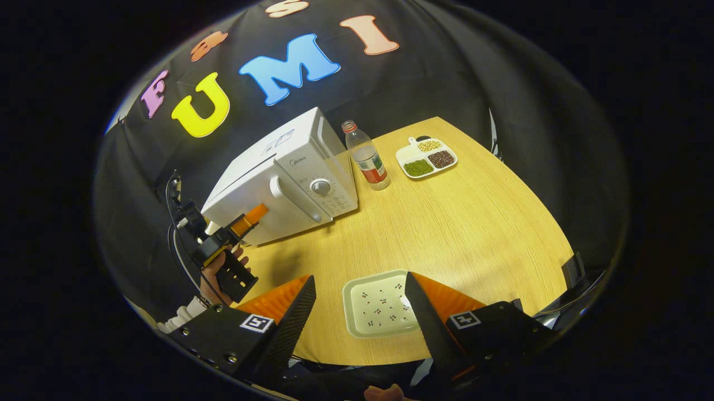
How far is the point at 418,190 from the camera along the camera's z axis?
427 mm

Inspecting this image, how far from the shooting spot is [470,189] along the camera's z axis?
1.165 feet

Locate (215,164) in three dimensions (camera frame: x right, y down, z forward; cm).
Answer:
(-71.4, -22.9, 66.6)

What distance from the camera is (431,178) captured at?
1.409 ft

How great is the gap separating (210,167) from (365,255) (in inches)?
35.13

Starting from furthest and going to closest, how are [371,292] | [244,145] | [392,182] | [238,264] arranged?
[244,145] > [392,182] > [371,292] > [238,264]

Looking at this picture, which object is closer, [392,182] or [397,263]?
[397,263]

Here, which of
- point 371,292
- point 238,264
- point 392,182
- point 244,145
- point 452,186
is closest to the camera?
point 238,264

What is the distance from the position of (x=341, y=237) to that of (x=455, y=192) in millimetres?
301

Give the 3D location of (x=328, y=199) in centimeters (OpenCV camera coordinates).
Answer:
(-6.8, -1.5, 41.2)

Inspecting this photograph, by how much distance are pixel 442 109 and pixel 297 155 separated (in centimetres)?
68.7

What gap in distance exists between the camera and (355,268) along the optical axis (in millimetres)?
364

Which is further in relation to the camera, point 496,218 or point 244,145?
point 244,145

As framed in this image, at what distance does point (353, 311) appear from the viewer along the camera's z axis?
0.978 feet

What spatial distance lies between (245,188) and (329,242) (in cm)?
25.6

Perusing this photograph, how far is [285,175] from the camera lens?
338 millimetres

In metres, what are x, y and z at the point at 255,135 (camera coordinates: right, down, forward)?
(-0.447, -0.343, 0.637)

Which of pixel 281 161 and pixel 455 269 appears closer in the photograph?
pixel 455 269

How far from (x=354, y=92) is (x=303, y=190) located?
1.692 ft

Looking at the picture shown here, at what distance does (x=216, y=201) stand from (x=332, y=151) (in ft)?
1.12

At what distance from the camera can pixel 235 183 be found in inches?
14.07

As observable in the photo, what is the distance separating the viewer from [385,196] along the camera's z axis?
0.46 meters

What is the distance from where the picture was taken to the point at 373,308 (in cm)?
28.7
